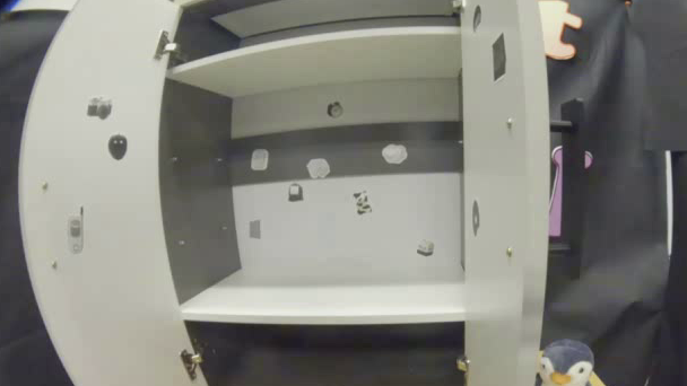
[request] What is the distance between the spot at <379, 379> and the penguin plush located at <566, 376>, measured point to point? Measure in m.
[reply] The distance is about 0.355 meters.
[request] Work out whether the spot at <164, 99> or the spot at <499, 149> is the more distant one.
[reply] The spot at <164, 99> is the farther one.
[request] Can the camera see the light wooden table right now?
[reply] Nope
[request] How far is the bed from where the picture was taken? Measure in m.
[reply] I don't see a bed.
